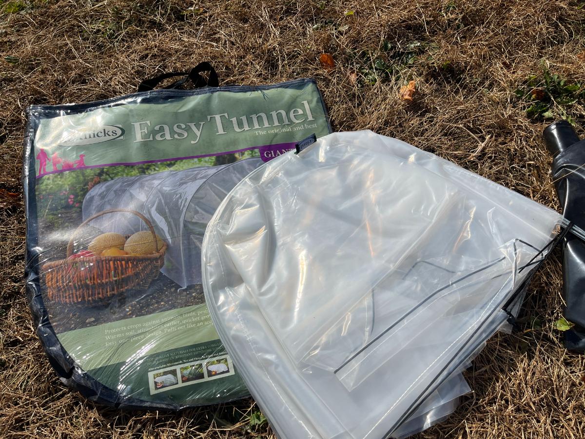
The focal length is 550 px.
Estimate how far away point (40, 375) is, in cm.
90.5
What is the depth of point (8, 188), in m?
1.050
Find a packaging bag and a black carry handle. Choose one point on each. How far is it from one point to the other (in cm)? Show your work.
Packaging bag: pixel (145, 229), depth: about 94.2 cm
Black carry handle: pixel (186, 76), depth: about 109.1 cm
Gap across the image: about 30.2 cm
Depth gap = 109.1 - 94.2 = 14.9 cm
Total distance = sqrt(gap across the image^2 + depth gap^2) = sqrt(30.2^2 + 14.9^2) = 33.7 cm
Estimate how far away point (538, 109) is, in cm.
112.7
